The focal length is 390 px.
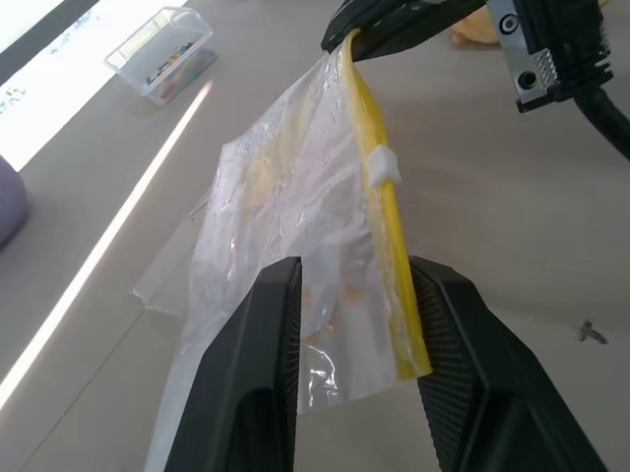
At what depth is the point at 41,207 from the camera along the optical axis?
1.323ft

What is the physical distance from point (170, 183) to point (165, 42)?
22.7 cm

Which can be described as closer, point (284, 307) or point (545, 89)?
point (284, 307)

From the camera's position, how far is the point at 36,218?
0.39 metres

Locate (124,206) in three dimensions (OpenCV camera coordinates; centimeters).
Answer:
(-16.0, -2.8, 32.4)

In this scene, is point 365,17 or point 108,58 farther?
point 108,58

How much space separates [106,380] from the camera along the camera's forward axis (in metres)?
0.22

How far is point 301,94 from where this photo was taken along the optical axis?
202 millimetres

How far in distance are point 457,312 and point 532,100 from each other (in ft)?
0.30

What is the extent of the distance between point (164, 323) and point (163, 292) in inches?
0.89

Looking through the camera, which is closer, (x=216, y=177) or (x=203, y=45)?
(x=216, y=177)

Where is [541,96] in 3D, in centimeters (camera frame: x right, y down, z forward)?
(7.2, -4.6, 12.1)

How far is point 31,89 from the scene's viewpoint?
64.9cm

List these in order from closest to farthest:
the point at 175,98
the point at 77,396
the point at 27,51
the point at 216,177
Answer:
the point at 77,396 < the point at 216,177 < the point at 175,98 < the point at 27,51

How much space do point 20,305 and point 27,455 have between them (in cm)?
14.4

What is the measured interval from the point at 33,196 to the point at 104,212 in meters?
0.16

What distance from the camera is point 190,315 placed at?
218mm

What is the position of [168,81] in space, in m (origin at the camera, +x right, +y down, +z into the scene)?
(-0.150, -0.164, 0.395)

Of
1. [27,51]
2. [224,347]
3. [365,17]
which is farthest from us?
[27,51]

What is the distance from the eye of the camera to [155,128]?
384mm

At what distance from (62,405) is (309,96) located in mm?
226

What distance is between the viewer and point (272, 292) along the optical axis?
0.08 m

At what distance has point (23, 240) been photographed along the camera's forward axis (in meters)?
0.38
